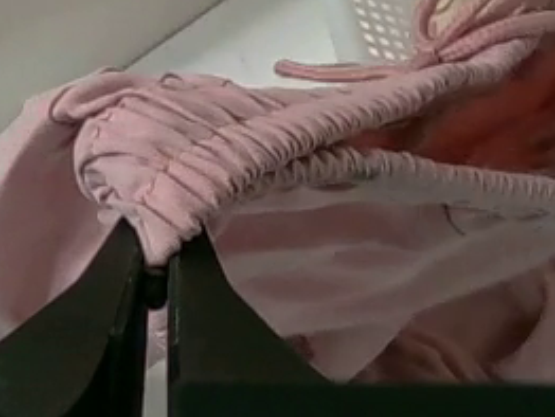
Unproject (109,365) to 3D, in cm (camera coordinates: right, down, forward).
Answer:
(-1.6, 1.5, 8.1)

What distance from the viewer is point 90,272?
109 millimetres

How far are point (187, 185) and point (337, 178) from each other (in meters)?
0.035

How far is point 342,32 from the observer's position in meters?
0.528

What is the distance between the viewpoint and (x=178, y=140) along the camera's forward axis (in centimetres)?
13.8

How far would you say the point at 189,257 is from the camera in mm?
116

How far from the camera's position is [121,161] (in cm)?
13.7

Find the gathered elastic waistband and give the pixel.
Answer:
(369, 138)

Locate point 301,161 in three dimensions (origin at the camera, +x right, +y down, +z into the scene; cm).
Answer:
(0.4, -0.8, 14.7)

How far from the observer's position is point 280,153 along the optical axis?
0.140 metres

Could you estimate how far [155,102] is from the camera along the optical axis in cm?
14.2

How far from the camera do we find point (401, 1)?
568 mm

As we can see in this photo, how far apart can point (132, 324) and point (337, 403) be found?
2.39 inches
